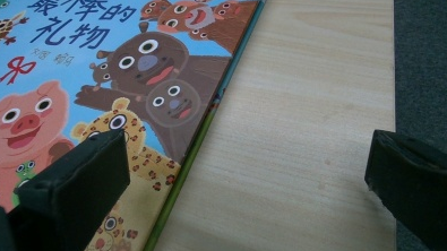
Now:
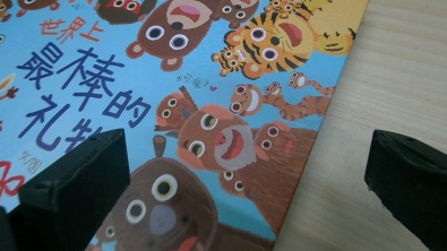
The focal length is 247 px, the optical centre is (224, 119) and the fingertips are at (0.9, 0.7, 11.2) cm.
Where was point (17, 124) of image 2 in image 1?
[29, 36]
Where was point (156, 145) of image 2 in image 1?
[141, 27]
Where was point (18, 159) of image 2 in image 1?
[30, 54]
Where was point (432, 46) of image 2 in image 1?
out of view
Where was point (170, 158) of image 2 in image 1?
[152, 31]
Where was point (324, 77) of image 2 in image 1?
out of view
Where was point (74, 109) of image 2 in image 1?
[75, 20]
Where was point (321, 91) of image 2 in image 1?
out of view
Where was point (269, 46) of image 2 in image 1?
out of view
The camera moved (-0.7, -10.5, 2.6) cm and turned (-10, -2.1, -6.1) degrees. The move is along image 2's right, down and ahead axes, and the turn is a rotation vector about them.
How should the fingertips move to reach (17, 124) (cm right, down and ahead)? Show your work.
In image 1: (29, 36)
Lens distortion: small
Without the rotation = (29, 36) rotated by (10, 2.1, 6.1) degrees = (40, -34)
Shift in y = -34 - 124 = -158 px
Pixels from centre = -34 - 119 = -153 px
Depth = (focal length · move down - pixels from centre · move ahead) / shift = (247 · (-10.5) - (-153) · 2.6) / (-158) = (-2593.5 - (-397.8)) / (-158) = -2195.7 / (-158) = 13.9 cm
Right of the camera ≈ -11.8 cm
Down from the camera ≈ 0.3 cm
From the fingertips = (right, down, depth) - fingertips = (-11.8, 0.3, 13.9) - (0.9, 0.7, 11.2) = (-12.7, -0.4, 2.7) cm
Would closing now pinch that exact spot? no
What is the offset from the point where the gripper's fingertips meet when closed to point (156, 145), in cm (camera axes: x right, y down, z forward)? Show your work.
In image 1: (141, 27)
Lens distortion: small
Without the rotation = (141, 27) rotated by (10, 2.1, 6.1) degrees = (157, -33)
Shift in y = -33 - 145 = -178 px
Pixels from centre = -33 - 119 = -152 px
Depth = (focal length · move down - pixels from centre · move ahead) / shift = (247 · (-10.5) - (-152) · 2.6) / (-178) = (-2593.5 - (-395.2)) / (-178) = -2198.3 / (-178) = 12.4 cm
Right of the camera = (x - centre x) · depth / focal length = (156 - 224) · 12.4 / 247 = -3.4 cm
Down from the camera = (y - centre y) · depth / focal length = (145 - 119) · 12.4 / 247 = 1.3 cm
From the fingertips = (right, down, depth) - fingertips = (-3.4, 1.3, 12.4) - (0.9, 0.7, 11.2) = (-4.3, 0.6, 1.2) cm
Would closing now pinch that exact spot? maybe
